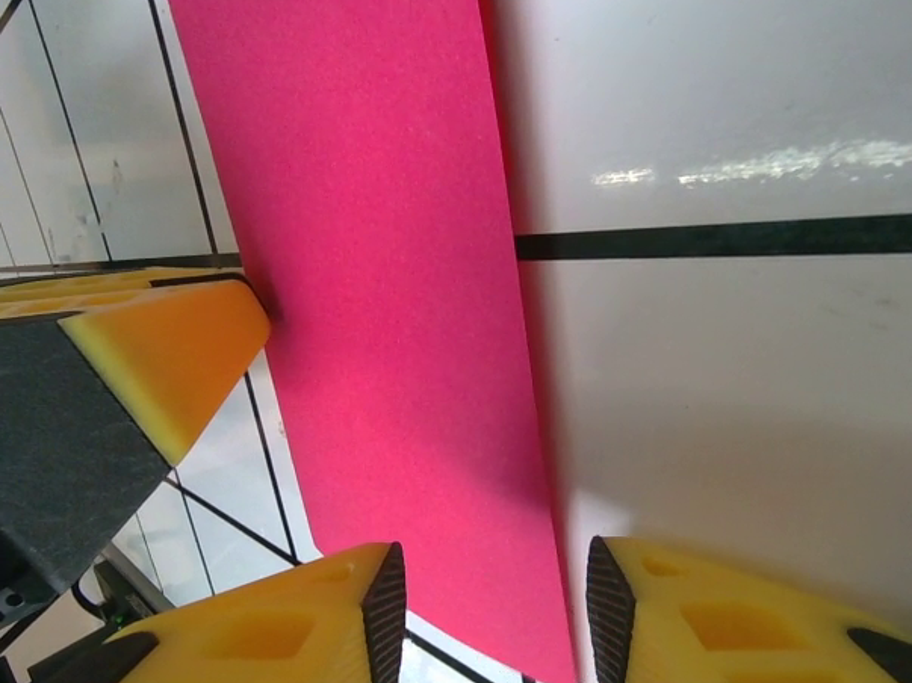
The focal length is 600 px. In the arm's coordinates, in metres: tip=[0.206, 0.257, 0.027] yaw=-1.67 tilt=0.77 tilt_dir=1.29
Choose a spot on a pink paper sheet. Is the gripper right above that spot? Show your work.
Pink paper sheet: pixel (344, 89)
Going straight down, the gripper lands at: (557, 524)
Offset right in the picture ~ -0.046 m
Offset up in the picture ~ 0.073 m
Picture right, in the arm's axes = (cos(yaw), sin(yaw)) = (cos(-1.67), sin(-1.67)) = (-0.099, -0.995)
Picture up, in the arm's axes = (-sin(yaw), cos(yaw)) = (0.995, -0.099)
Move = offset right * picture right + offset up * picture up = -0.046 * (-0.099, -0.995) + 0.073 * (0.995, -0.099) = (0.077, 0.039) m
Target = tip + move = (0.206, 0.257) + (0.077, 0.039) = (0.283, 0.296) m
Length of the move = sqrt(0.077**2 + 0.039**2) = 0.086 m
Lined up (within 0.02 m)? 0.086 >= 0.02, so no
